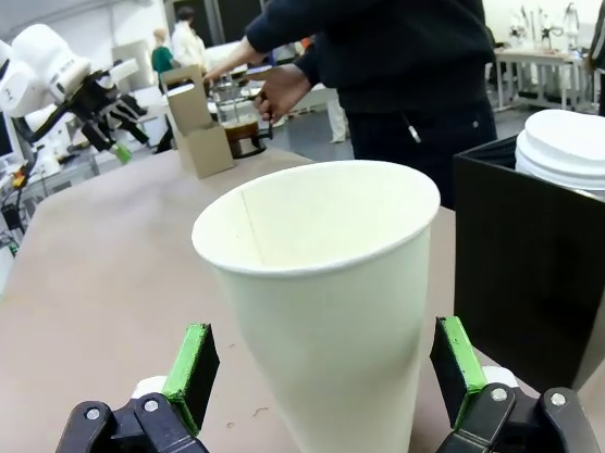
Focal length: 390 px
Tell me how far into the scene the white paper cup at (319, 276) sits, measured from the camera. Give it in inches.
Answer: 4.2 in
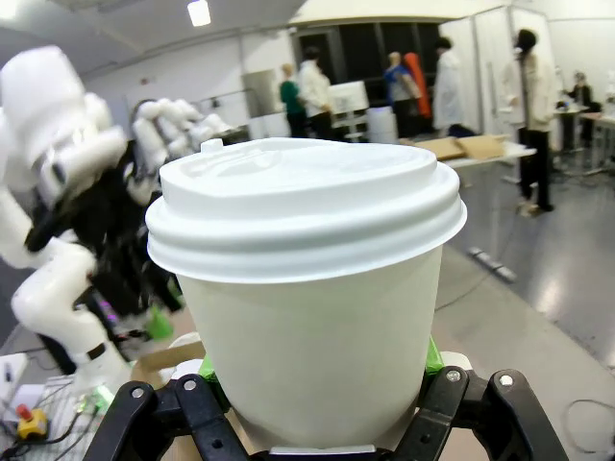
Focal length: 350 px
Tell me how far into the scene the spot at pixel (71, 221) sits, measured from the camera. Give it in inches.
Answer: 11.1 in
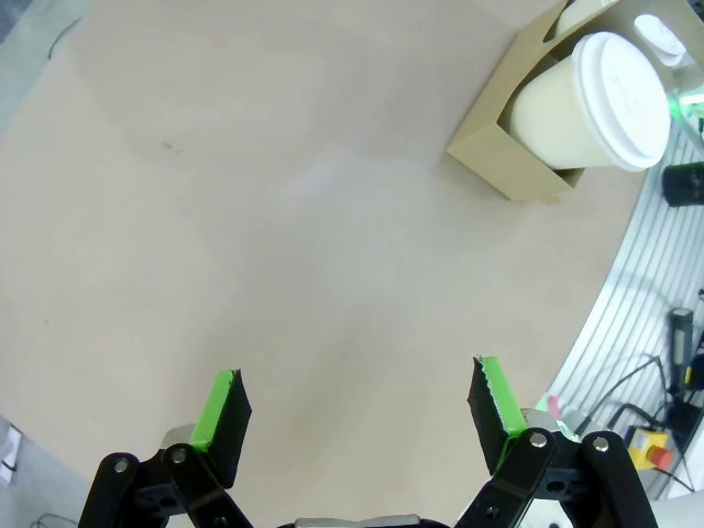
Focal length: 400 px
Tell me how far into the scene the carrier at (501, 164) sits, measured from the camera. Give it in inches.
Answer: 11.6 in
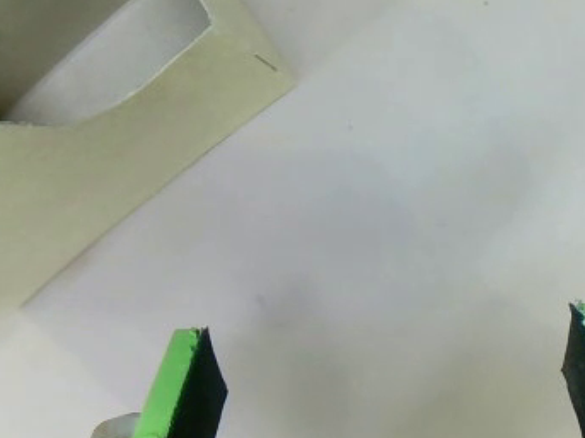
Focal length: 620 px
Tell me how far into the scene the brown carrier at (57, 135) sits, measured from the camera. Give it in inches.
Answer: 6.7 in
